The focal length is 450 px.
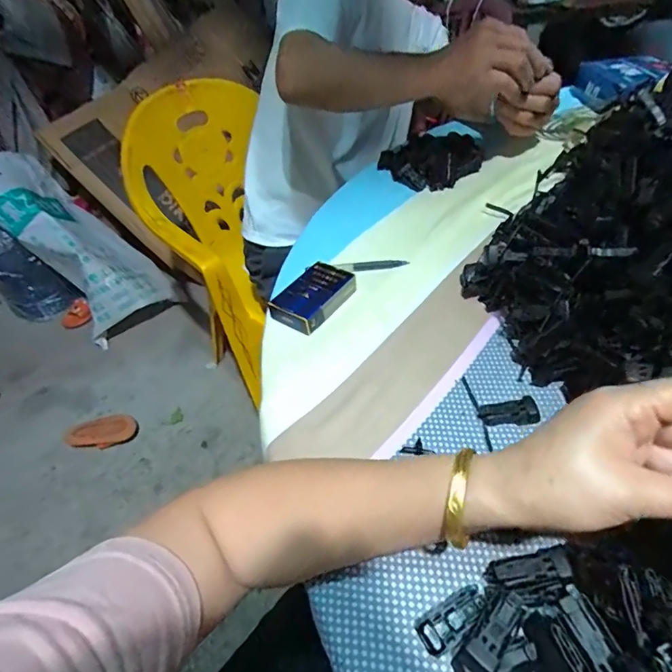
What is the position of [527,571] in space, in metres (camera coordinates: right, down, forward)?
(0.120, 0.148, 0.284)

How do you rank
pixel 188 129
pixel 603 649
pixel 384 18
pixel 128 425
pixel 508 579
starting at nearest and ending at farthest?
1. pixel 603 649
2. pixel 508 579
3. pixel 384 18
4. pixel 188 129
5. pixel 128 425

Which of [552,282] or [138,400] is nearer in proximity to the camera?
[552,282]

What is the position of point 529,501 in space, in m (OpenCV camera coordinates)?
(0.092, 0.078, 0.213)

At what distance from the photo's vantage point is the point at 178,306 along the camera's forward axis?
6.071ft

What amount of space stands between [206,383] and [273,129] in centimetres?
89.3

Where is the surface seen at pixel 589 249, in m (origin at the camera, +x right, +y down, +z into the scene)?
(0.207, -0.071, 0.369)

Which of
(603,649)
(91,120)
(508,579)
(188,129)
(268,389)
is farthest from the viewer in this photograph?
(91,120)

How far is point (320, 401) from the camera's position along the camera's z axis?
1.355 feet

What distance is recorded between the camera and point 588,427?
0.213 meters

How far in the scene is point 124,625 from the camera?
0.721ft

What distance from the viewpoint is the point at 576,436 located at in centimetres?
21.3

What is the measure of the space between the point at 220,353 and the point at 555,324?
132.8 cm

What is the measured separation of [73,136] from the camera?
1.947 meters

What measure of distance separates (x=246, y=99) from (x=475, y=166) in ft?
3.089

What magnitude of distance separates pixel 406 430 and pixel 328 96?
2.255 ft

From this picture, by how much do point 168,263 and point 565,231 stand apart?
196.7 centimetres

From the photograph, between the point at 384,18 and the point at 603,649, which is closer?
the point at 603,649

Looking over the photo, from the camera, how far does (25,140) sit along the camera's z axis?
2.300 m

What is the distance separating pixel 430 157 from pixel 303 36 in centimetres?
29.1

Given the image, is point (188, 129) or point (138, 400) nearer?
point (188, 129)

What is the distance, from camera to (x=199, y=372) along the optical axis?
1.579 metres

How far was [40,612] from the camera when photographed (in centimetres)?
20.6
